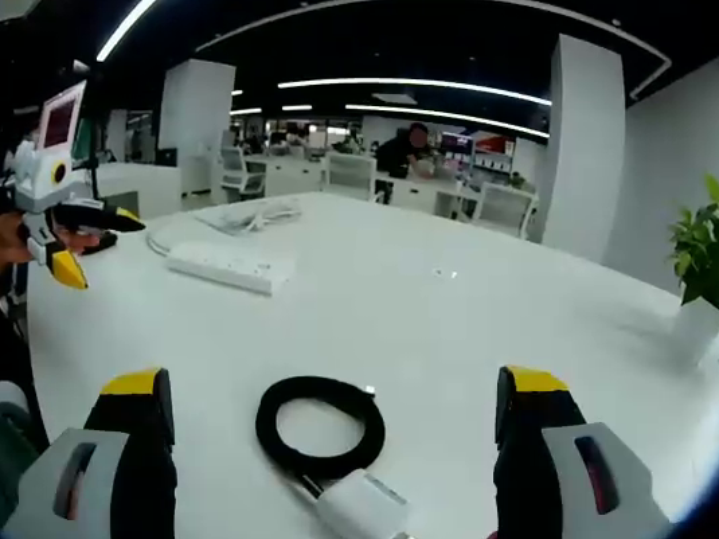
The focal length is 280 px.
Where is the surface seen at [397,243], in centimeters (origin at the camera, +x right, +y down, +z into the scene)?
(9.0, -6.0, 67.1)

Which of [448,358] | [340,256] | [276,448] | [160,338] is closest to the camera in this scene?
[276,448]

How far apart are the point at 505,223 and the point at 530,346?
183.6 cm

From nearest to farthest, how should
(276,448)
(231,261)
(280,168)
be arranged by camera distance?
(276,448), (231,261), (280,168)

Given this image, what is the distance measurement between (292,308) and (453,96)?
537.1cm

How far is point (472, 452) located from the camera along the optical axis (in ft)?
0.61

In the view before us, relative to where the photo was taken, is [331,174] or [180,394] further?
[331,174]

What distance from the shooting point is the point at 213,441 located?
159 millimetres

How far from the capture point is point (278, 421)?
196mm

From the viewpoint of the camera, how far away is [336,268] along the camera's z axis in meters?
0.50

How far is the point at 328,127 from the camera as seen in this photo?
470.3 cm

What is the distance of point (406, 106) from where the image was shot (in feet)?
15.09

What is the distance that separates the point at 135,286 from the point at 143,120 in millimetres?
5926

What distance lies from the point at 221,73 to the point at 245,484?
5576 millimetres

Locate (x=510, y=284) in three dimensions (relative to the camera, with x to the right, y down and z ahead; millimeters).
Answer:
(311, 34, 528)

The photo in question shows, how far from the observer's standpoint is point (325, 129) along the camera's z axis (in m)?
4.62

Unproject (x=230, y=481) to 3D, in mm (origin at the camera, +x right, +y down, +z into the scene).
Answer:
(-80, 142, 133)

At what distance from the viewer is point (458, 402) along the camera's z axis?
0.25 metres

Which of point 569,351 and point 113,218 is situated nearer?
point 113,218

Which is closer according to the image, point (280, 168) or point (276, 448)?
point (276, 448)

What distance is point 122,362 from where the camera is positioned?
0.19m

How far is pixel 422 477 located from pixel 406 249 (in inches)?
20.40

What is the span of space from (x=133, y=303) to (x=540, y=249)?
1.14m
